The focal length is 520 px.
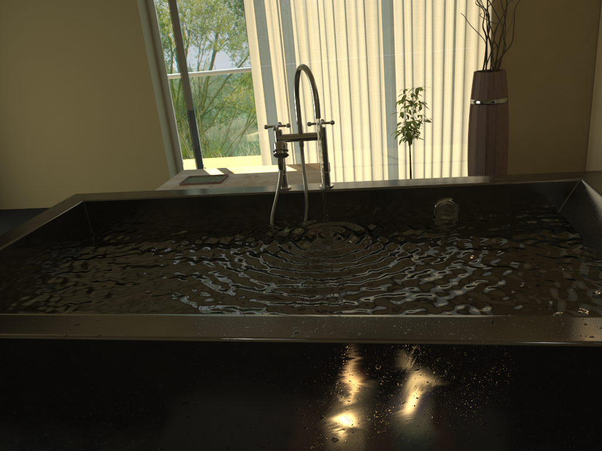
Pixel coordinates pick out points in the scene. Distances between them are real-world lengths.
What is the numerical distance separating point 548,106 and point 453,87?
69 cm

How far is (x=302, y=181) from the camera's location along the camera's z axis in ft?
11.0

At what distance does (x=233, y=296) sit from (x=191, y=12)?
3304 millimetres

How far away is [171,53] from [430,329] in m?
3.83

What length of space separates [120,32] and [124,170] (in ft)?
3.71

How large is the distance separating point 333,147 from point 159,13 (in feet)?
5.78

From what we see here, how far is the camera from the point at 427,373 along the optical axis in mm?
998

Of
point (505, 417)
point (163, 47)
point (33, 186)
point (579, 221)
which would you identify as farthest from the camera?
point (33, 186)

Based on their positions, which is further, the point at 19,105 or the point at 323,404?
the point at 19,105

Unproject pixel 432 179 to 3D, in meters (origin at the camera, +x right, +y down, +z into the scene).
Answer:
(0.49, -0.14, 1.92)

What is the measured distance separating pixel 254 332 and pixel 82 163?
4.00 m

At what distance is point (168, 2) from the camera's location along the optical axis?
162 inches

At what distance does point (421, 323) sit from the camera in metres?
1.03

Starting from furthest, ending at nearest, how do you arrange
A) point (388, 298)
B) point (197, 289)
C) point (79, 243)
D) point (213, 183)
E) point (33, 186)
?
point (33, 186) → point (213, 183) → point (79, 243) → point (197, 289) → point (388, 298)

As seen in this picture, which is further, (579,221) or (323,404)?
(579,221)

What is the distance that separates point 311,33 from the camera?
3.81m

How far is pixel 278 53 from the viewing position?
391 cm

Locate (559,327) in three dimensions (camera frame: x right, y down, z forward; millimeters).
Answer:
(482, 206, 972)

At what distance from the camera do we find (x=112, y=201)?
2.10m

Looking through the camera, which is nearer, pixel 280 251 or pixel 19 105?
pixel 280 251

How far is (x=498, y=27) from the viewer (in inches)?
143

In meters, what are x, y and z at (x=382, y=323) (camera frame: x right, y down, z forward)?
(0.16, 0.21, 1.05)

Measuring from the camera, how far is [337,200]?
1.94 meters
